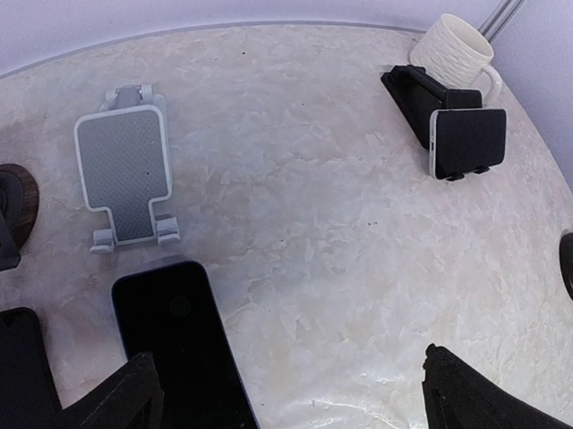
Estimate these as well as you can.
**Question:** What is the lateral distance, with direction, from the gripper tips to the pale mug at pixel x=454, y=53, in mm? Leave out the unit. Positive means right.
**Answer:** +209

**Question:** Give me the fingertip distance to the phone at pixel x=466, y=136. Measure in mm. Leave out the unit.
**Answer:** 302

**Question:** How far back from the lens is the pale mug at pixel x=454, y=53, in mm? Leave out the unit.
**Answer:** 322

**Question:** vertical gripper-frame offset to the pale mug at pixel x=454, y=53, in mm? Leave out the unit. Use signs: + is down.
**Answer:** -128

